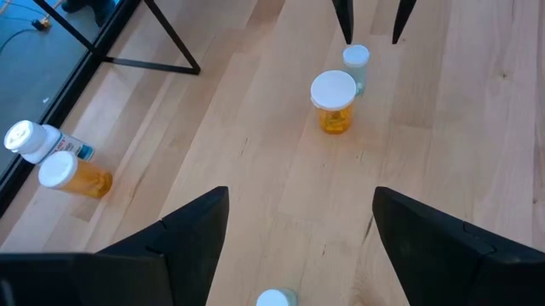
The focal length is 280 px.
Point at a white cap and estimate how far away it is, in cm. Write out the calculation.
Location: (334, 84)
Endpoints: (311, 90), (356, 90)
Apparent size = 356 - 311 = 45 px
Actual size ≈ 4.5 cm
Depth = focal length * actual size / apparent size = 280 * 4.5 / 45 = 28.0 cm
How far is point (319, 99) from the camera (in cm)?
27.7
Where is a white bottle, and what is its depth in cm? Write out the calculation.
Location: (35, 140)
Endpoints: (39, 163), (56, 129)
Apparent size = sqrt((56 - 39)^2 + (163 - 129)^2) = 38 px
Actual size ≈ 4.6 cm
Depth = focal length * actual size / apparent size = 280 * 4.6 / 38 = 33.9 cm
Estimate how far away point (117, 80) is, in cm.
45.0
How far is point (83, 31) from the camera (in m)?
0.482
